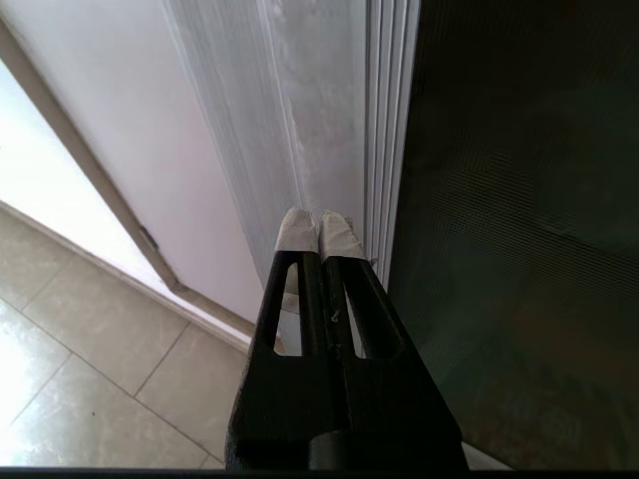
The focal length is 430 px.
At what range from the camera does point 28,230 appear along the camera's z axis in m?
1.705

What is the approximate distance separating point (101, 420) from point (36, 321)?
48.2 centimetres

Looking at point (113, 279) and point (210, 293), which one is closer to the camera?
point (210, 293)

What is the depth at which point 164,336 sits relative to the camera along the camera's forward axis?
1402 mm

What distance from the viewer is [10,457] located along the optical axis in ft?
3.929

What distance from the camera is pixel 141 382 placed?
1.322m

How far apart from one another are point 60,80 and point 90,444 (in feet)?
3.534

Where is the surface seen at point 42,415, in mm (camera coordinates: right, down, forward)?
(-876, 559, 1289)

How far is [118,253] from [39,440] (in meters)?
0.625

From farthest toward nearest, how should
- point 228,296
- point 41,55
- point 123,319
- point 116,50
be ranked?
point 123,319 > point 228,296 > point 41,55 > point 116,50

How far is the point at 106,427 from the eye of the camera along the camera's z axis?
1256 mm

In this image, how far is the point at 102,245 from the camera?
1314 mm

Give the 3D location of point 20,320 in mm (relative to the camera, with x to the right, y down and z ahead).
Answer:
(-1086, 297, 1477)

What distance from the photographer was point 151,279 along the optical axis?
1298 mm

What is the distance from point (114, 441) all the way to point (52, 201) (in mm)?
740

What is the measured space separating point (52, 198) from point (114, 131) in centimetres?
65.1

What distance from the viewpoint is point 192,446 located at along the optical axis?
1.212 metres

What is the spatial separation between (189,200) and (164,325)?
809 mm

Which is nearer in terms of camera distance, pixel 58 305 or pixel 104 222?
pixel 104 222

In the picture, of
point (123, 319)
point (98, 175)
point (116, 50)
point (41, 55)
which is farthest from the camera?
point (123, 319)

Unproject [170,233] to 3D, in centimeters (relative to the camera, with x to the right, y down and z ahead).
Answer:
(-34.0, -1.5, 96.2)

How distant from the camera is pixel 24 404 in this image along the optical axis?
130.9 centimetres

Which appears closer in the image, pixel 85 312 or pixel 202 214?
pixel 202 214
